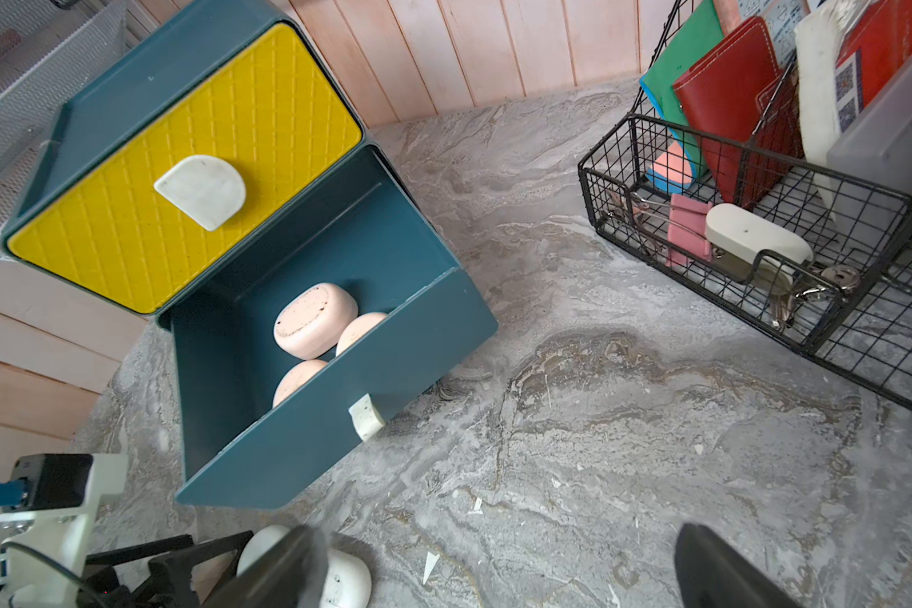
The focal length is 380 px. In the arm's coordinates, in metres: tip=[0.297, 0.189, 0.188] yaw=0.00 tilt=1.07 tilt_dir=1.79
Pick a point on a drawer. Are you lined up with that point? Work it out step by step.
Drawer: at (264, 115)
Where the gripper would land if lowered vertically: (608, 570)
Offset right in the picture: about -0.137 m
Offset up in the picture: about 0.203 m
Picture right, in the arm's axes = (cos(yaw), sin(yaw)) = (cos(0.00), sin(0.00)) = (1.000, 0.000)
Picture up, in the arm's axes = (-sin(yaw), cos(yaw)) = (0.000, 1.000)
Move = offset right * picture right + offset up * picture up = -0.137 * (1.000, 0.000) + 0.203 * (0.000, 1.000) = (-0.137, 0.203) m
Goal = tip + move = (0.297, 0.189) + (-0.137, 0.203) = (0.160, 0.392) m
Length of the move = sqrt((-0.137)^2 + 0.203^2) = 0.245 m
Lined up (within 0.02 m)? 0.245 >= 0.02, so no
